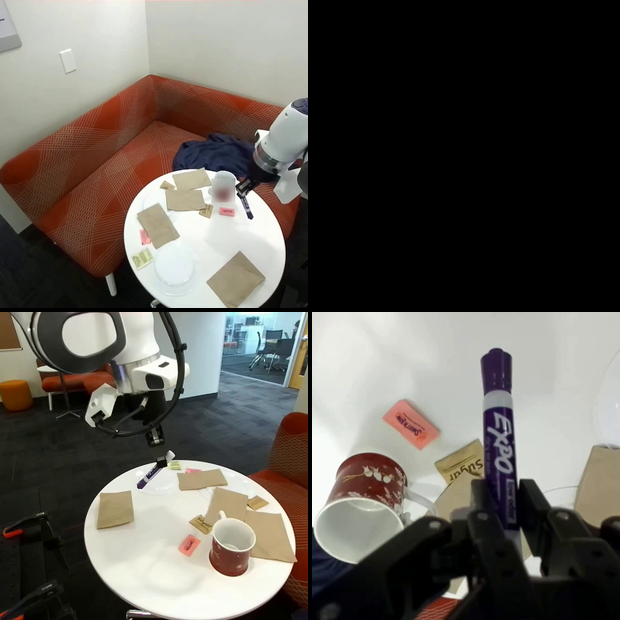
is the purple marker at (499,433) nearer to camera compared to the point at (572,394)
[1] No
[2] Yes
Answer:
[2] Yes
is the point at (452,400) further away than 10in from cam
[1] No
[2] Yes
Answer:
[2] Yes
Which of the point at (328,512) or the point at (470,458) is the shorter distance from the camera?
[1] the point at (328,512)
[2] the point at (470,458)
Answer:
[1] the point at (328,512)
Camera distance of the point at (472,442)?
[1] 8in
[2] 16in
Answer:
[2] 16in
